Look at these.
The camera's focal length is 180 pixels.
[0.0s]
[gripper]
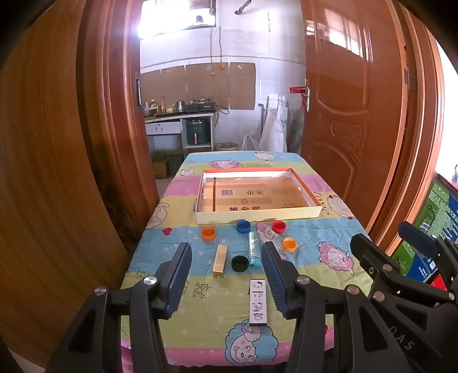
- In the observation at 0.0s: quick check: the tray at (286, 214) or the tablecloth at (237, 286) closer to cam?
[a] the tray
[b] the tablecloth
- b
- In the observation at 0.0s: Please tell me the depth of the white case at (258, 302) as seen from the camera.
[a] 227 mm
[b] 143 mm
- a
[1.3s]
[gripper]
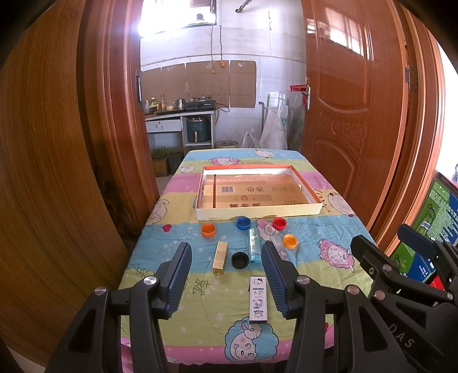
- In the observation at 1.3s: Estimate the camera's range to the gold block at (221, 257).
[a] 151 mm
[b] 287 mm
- b
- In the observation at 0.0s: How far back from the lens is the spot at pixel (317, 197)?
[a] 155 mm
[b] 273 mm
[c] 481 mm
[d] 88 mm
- c
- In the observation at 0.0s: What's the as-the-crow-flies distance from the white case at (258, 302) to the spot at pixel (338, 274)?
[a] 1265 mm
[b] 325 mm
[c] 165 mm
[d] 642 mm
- c
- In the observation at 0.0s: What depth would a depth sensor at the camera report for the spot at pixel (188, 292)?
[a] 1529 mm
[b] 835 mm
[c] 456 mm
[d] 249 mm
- d
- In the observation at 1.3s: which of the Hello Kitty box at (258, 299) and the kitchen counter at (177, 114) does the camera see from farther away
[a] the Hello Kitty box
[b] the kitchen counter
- b
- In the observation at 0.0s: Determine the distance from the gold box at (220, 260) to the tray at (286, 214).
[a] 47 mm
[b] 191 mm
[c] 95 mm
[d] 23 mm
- b
